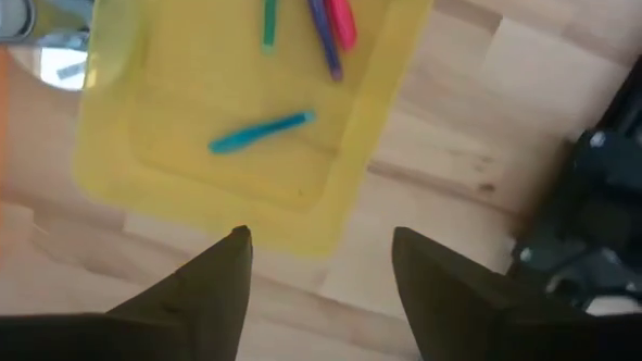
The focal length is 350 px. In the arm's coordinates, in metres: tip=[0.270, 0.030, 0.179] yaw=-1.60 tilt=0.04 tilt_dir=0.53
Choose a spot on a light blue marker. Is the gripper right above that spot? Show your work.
Light blue marker: at (260, 134)
Where the gripper would land: (309, 132)
Error right in the image: about -0.040 m
Error up in the image: about -0.001 m
Image right, in the arm's axes = (cos(yaw), sin(yaw)) = (cos(-1.60), sin(-1.60)) = (-0.029, -1.000)
Image up, in the arm's axes = (-sin(yaw), cos(yaw)) = (1.000, -0.029)
Move = error right * image right + error up * image up = -0.040 * (-0.029, -1.000) + (-0.001) * (1.000, -0.029) = (0.000, 0.040) m
Goal = tip + move = (0.270, 0.030) + (0.000, 0.040) = (0.270, 0.070) m
Length of the move = sqrt(0.000^2 + 0.040^2) = 0.040 m
Lined up (within 0.02 m)? 0.040 >= 0.02, so no
